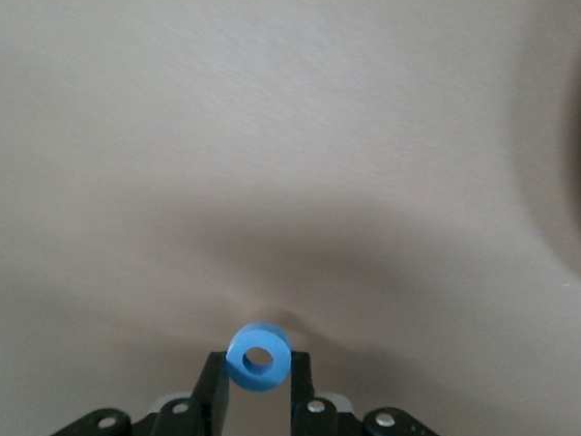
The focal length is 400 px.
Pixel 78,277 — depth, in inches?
7.8

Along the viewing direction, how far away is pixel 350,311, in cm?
19.7

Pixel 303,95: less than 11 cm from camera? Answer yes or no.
No.

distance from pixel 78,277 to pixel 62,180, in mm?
48

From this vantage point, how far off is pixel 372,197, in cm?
18.8

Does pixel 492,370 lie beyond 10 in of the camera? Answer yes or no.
No.

